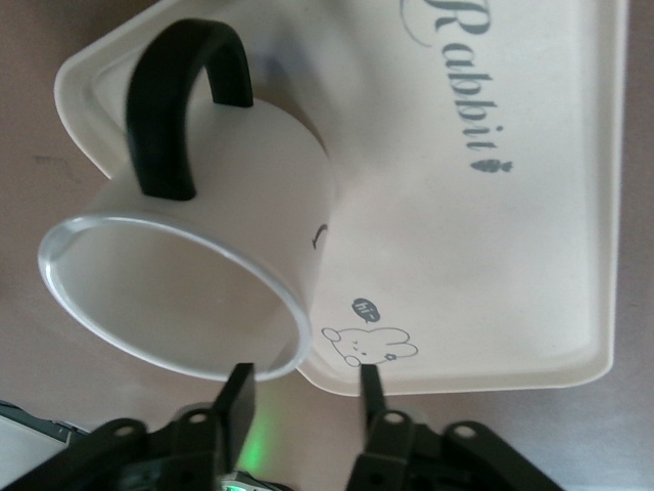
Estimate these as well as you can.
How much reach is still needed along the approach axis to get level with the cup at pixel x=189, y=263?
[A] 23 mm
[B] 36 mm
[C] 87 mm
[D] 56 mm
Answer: [A] 23 mm
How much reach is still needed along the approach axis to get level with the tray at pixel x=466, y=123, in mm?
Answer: 6 mm
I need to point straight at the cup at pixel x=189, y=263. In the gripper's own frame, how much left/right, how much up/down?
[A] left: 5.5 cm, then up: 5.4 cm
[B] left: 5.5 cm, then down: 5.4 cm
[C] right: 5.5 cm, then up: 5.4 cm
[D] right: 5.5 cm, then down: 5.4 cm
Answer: [A] left: 5.5 cm, then up: 5.4 cm
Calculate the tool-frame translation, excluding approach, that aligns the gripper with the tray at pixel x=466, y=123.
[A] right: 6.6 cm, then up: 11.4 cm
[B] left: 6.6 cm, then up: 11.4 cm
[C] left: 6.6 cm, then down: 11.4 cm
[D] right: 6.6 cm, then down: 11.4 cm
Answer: [A] right: 6.6 cm, then up: 11.4 cm
